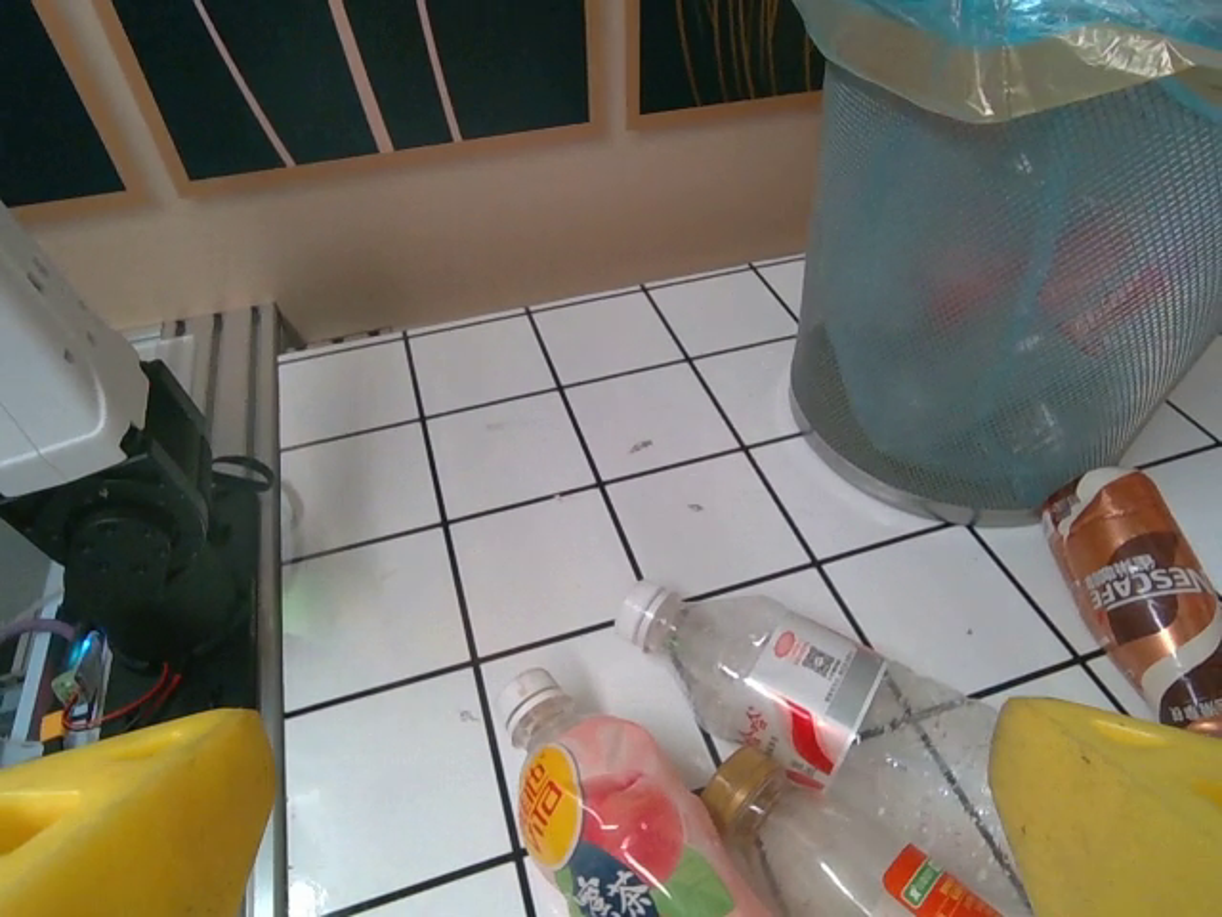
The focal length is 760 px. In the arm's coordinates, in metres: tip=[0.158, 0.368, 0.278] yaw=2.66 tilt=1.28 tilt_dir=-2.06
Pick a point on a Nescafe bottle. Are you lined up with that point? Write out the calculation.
Nescafe bottle: at (1142, 593)
Where the gripper would land if lowered straight down: below the image
Error right in the image: about 0.251 m
Error up in the image: about 0.173 m
Image right, in the arm's axes = (cos(yaw), sin(yaw)) = (cos(2.66), sin(2.66)) = (-0.886, 0.463)
Image up, in the arm's axes = (-sin(yaw), cos(yaw)) = (-0.463, -0.886)
Move = error right * image right + error up * image up = 0.251 * (-0.886, 0.463) + 0.173 * (-0.463, -0.886) = (-0.302, -0.037) m
Goal = tip + move = (0.158, 0.368) + (-0.302, -0.037) = (-0.144, 0.331) m
Distance to move = sqrt((-0.302)^2 + (-0.037)^2) = 0.304 m
Lined up (within 0.02 m)? 0.304 >= 0.02, so no
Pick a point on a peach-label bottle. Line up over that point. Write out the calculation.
Peach-label bottle: at (600, 814)
Where the gripper would land if lowered straight down: below the image
Error right in the image: about -0.008 m
Error up in the image: about 0.071 m
Image right, in the arm's axes = (cos(yaw), sin(yaw)) = (cos(2.66), sin(2.66)) = (-0.886, 0.463)
Image up, in the arm's axes = (-sin(yaw), cos(yaw)) = (-0.463, -0.886)
Move = error right * image right + error up * image up = -0.008 * (-0.886, 0.463) + 0.071 * (-0.463, -0.886) = (-0.026, -0.067) m
Goal = tip + move = (0.158, 0.368) + (-0.026, -0.067) = (0.132, 0.301) m
Distance to move = sqrt((-0.026)^2 + (-0.067)^2) = 0.072 m
Lined up before the move (within 0.02 m)? 0.072 >= 0.02, so no
